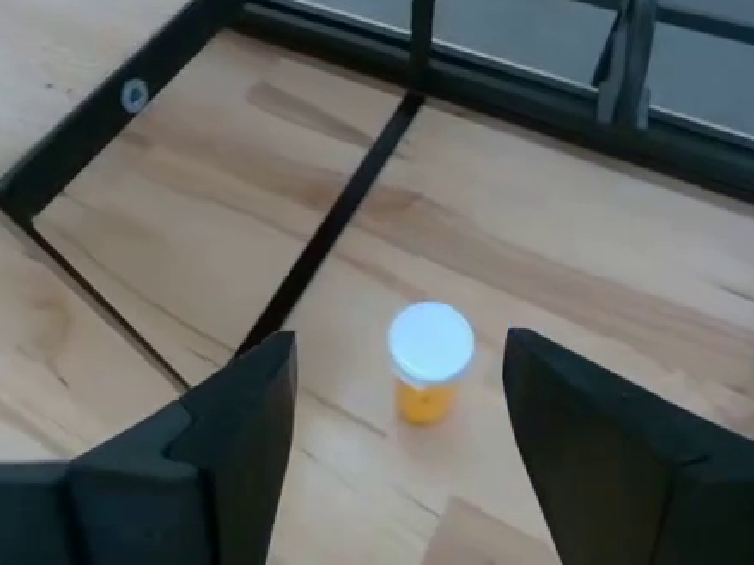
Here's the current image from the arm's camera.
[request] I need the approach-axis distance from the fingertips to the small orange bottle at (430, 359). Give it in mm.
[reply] Around 52 mm to go.
